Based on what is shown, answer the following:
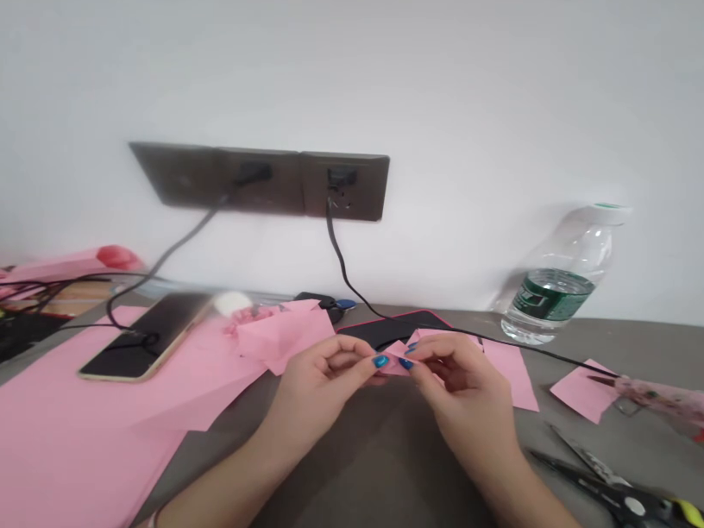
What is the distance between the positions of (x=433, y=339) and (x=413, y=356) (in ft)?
0.082

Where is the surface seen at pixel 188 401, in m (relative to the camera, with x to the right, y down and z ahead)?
(-0.157, 0.176, 0.252)

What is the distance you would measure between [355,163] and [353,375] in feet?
0.800

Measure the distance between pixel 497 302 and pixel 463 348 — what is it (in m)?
0.215

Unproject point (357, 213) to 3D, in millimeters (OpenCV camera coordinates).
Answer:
(6, -72, 291)

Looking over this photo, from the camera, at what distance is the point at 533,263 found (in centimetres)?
30.3

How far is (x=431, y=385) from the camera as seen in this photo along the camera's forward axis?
0.205 metres

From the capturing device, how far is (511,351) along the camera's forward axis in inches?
12.46

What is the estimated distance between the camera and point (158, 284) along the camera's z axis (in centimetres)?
42.0

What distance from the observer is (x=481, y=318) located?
38.5cm

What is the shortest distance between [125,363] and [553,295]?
0.522 metres

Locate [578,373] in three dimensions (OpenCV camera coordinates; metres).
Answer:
(0.249, 0.160, 0.284)

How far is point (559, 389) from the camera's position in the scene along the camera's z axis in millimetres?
258

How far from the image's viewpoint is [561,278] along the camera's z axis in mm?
297

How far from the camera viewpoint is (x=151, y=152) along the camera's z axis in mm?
275

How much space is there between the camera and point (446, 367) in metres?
0.242
